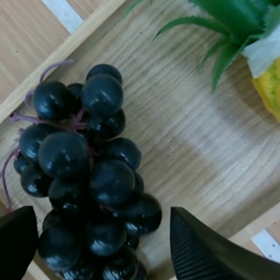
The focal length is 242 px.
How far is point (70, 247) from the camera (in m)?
0.106
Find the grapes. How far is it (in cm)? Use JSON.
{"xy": [92, 186], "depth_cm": 10.4}
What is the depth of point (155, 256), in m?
0.168
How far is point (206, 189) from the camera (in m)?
0.157
